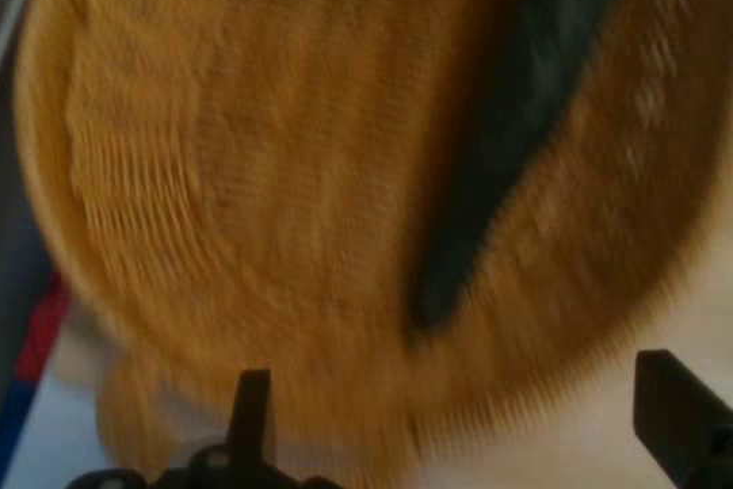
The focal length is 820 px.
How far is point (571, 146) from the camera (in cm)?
33.5
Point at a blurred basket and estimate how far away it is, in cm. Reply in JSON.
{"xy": [260, 169], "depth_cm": 36.0}
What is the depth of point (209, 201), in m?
0.35
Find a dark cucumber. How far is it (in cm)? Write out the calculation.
Position in the image: (516, 129)
Opposite edges: (471, 105), (550, 135)
Size in the image = √((550 − 471)² + (135 − 105)²) = 85 px
True size ≈ 3.4 cm
Distance from the camera = focal length × true size / size in the image = 820 × 3.4 / 85 = 32.8 cm
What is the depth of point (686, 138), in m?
0.30
